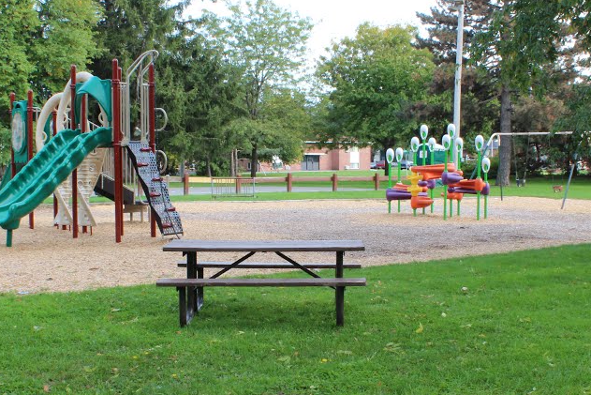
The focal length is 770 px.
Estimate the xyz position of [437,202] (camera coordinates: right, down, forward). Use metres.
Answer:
(4.84, 0.17, 26.54)

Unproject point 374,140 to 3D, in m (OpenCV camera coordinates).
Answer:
(4.97, -3.59, 49.42)

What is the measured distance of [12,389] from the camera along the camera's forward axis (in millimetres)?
4967

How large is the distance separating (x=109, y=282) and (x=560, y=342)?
17.5 feet

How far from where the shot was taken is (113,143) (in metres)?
13.5

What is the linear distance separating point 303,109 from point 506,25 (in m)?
44.4

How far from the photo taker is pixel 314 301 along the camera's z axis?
7863 mm

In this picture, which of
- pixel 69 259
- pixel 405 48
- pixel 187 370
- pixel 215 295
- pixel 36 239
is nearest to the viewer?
pixel 187 370

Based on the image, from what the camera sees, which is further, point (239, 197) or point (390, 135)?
point (390, 135)

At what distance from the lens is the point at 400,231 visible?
627 inches

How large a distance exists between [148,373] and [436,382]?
199 centimetres

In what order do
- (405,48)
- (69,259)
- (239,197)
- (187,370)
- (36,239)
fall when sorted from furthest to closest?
1. (405,48)
2. (239,197)
3. (36,239)
4. (69,259)
5. (187,370)

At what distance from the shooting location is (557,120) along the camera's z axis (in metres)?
11.1

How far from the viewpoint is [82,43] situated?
37.4m

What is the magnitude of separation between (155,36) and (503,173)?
66.7 feet

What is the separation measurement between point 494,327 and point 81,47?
34.2m

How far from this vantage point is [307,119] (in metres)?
54.6

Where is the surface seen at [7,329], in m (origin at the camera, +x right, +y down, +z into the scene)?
(-2.48, 1.14, 6.57)

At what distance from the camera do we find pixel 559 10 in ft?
36.5

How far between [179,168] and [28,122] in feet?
133

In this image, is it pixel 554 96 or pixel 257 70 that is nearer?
pixel 554 96

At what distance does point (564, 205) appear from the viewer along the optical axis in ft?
81.8

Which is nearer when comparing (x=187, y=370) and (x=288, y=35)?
(x=187, y=370)
